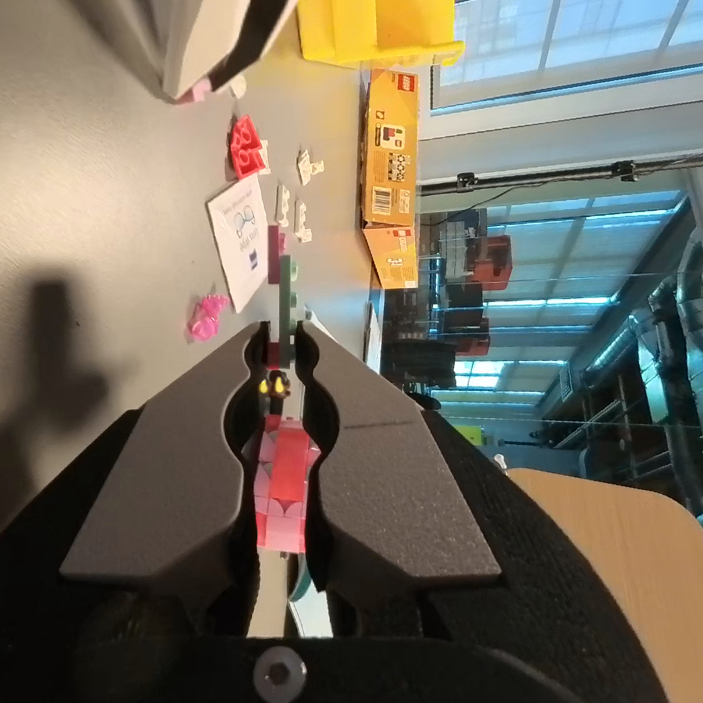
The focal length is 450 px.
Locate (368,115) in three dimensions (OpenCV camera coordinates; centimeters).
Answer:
(1.3, -27.6, 54.4)

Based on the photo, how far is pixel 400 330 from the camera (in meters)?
5.02

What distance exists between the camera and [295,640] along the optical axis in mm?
52

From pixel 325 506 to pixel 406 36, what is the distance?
575 mm

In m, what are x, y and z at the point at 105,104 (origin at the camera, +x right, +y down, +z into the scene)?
(-0.069, -0.069, 0.117)

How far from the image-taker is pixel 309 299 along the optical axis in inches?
12.98

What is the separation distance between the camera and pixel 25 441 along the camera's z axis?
0.09m

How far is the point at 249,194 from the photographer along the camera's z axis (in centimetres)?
21.3

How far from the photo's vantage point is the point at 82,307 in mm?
108

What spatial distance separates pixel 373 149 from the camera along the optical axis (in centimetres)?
54.0

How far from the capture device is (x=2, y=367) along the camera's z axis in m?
0.09

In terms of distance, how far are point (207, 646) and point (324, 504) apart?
29mm

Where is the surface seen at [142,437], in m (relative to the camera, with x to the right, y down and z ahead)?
(-0.042, 0.017, 0.083)

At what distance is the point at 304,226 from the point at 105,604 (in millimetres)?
272

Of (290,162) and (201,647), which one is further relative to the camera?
(290,162)

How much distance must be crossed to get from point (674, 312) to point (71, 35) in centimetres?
505.5

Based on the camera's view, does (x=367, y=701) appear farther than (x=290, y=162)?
No

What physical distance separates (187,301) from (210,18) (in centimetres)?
8.6

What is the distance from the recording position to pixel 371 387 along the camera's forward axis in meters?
0.10

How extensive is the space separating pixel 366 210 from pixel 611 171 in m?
0.73
